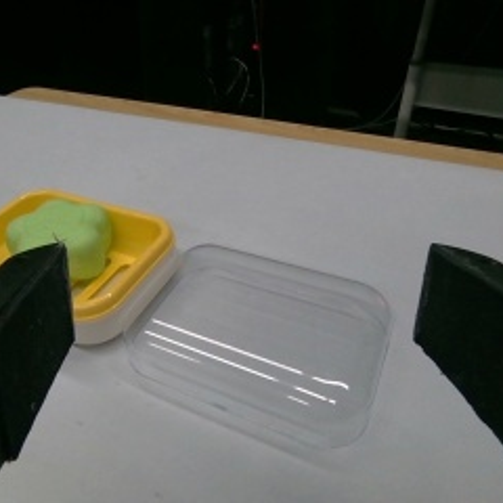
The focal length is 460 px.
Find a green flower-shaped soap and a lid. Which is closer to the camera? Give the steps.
Green flower-shaped soap: at (68, 223), depth ≈ 28.1 cm
Lid: at (256, 340), depth ≈ 25.4 cm
Comparison: 25.4 < 28.1
Closer to the camera: lid
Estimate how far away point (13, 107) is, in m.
0.578
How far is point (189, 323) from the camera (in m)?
0.268
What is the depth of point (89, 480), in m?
0.201
